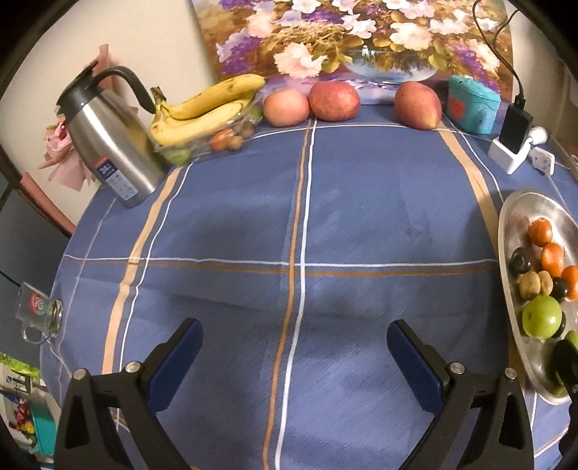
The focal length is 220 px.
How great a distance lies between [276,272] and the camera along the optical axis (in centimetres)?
19.3

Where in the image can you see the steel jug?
(108, 145)

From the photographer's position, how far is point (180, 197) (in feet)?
0.93

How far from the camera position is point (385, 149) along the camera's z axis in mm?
238

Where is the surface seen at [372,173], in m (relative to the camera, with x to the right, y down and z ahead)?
(0.088, -0.089, 0.222)

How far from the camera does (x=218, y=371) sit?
0.523 feet

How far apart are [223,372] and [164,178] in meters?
0.34

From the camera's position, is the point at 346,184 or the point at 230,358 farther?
the point at 346,184

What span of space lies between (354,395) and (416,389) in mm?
75

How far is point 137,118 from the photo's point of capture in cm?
25.8

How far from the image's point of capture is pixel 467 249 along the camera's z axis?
0.16 meters

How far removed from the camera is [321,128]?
288 mm

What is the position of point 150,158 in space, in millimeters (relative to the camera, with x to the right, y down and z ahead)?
(-246, -166, 300)

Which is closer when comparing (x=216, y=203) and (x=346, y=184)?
(x=346, y=184)

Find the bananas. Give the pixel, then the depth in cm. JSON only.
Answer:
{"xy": [202, 112], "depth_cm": 29.3}

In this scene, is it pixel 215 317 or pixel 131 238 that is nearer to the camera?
pixel 215 317

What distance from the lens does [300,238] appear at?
204 millimetres

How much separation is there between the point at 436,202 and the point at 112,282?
421 mm

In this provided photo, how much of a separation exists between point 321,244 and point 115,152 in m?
0.34
